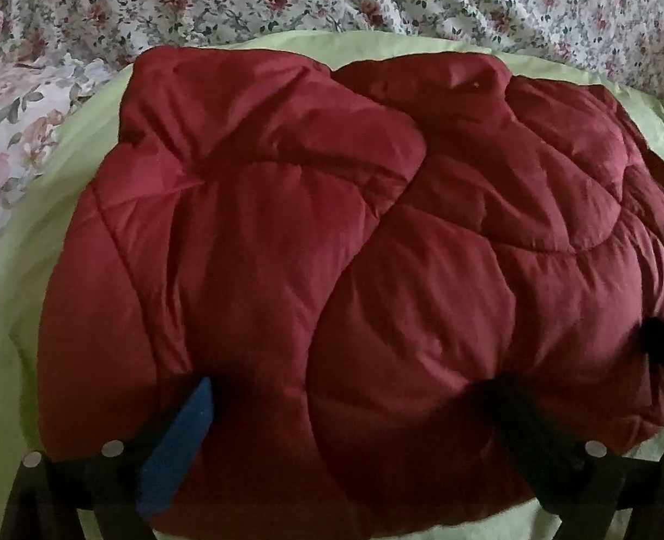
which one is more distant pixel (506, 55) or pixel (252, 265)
Of the two, pixel (506, 55) and pixel (252, 265), the farther is pixel (506, 55).
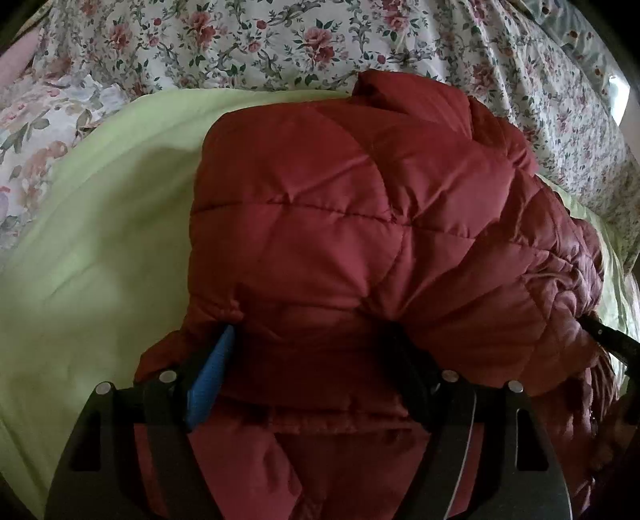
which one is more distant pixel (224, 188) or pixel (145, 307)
Of the two, pixel (224, 188) and pixel (145, 307), the farther is pixel (145, 307).
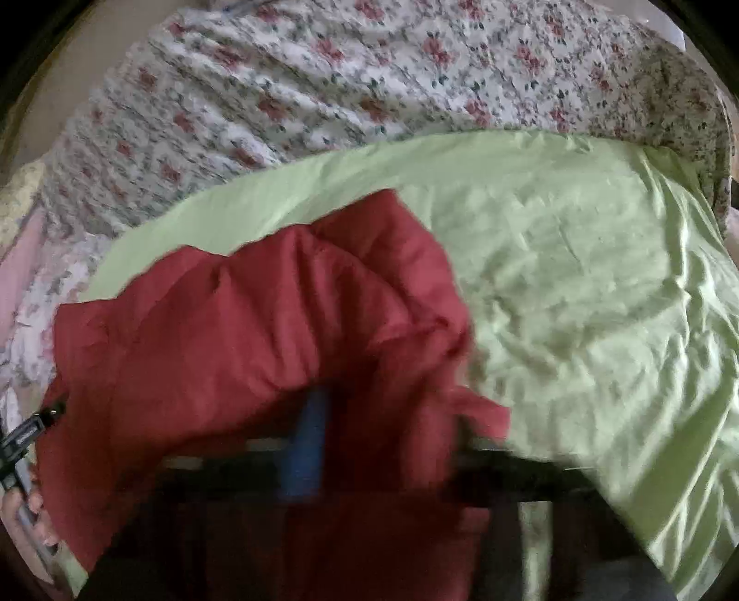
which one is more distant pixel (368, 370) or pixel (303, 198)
Of the two, pixel (368, 370) and pixel (303, 198), the farther is pixel (303, 198).
